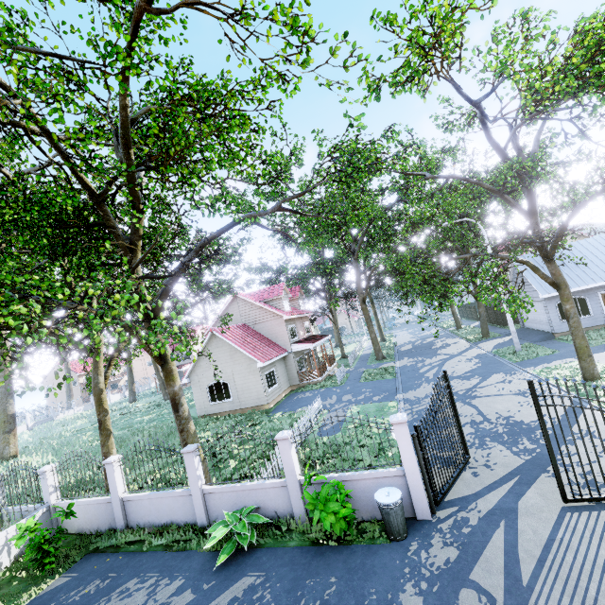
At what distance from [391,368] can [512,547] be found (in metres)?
20.3

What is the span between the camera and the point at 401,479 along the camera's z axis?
25.9 feet

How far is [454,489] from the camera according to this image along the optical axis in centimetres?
852

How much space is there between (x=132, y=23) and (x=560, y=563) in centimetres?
1533

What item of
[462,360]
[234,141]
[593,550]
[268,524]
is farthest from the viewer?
[462,360]

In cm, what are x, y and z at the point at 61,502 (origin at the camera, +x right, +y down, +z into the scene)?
(-895, 744, 1126)

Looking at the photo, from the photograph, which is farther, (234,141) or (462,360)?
(462,360)

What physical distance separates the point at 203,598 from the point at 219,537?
3.97 ft

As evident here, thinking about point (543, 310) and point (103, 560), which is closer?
point (103, 560)

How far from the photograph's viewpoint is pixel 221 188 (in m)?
9.35

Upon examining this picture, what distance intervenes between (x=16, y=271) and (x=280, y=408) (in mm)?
19467

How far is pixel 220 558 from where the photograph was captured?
766 cm

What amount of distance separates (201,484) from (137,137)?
1050cm

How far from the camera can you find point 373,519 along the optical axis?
809 centimetres

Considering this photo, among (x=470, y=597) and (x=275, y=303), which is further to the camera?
(x=275, y=303)

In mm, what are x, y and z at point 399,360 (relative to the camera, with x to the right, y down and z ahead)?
(9244, 5546, 28859)

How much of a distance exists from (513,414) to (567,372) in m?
5.55

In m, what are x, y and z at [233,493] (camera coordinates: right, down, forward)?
(-2.10, 5.86, 9.26)

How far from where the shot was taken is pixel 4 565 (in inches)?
386

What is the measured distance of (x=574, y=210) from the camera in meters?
11.5

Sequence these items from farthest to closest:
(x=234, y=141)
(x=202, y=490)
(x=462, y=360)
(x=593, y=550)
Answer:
1. (x=462, y=360)
2. (x=234, y=141)
3. (x=202, y=490)
4. (x=593, y=550)

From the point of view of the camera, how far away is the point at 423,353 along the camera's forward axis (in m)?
29.6

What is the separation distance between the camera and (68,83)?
389 inches
